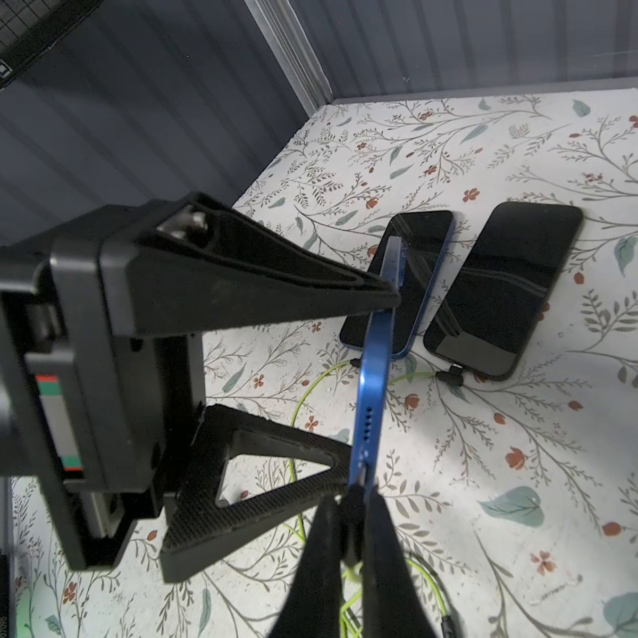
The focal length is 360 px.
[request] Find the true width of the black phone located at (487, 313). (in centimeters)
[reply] About 7.0 cm across.
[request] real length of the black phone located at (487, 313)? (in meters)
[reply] Maybe 0.148 m.
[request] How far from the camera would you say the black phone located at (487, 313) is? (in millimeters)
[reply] The depth is 269 mm.
